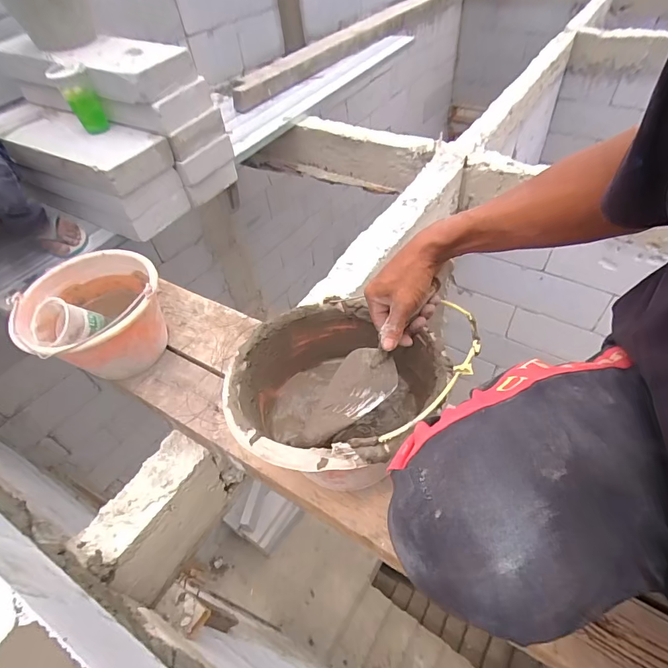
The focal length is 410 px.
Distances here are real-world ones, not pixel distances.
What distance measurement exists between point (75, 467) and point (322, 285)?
2.031m

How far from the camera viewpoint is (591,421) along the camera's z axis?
0.774 feet

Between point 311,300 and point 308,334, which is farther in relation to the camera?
point 311,300

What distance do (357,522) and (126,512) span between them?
0.424 meters

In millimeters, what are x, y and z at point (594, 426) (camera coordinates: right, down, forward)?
(153, 55, 233)

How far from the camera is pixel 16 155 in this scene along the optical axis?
48.29 inches

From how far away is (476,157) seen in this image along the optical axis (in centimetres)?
148.2

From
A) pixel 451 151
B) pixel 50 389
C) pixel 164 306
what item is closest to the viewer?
pixel 164 306

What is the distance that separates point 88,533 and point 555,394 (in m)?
0.789

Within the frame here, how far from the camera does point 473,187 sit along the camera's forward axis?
1491mm

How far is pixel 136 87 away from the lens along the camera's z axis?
3.618 feet

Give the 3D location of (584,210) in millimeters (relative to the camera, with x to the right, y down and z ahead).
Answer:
(243, -119, 390)

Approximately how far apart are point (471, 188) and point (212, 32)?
1.567 metres

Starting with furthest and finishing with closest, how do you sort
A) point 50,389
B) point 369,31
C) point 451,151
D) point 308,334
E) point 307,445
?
point 369,31 → point 50,389 → point 451,151 → point 308,334 → point 307,445

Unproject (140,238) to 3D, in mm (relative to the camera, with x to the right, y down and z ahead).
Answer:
(-563, -277, 1247)

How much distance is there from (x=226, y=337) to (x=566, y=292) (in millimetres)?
1392

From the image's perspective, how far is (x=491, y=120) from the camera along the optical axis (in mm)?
1716

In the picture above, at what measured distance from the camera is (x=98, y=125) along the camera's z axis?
1.185 m

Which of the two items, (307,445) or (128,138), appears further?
(128,138)

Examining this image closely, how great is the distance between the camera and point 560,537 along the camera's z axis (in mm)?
183

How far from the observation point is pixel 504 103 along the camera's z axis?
5.829ft

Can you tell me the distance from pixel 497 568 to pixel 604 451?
0.305 feet

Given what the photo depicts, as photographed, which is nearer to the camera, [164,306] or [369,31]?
[164,306]
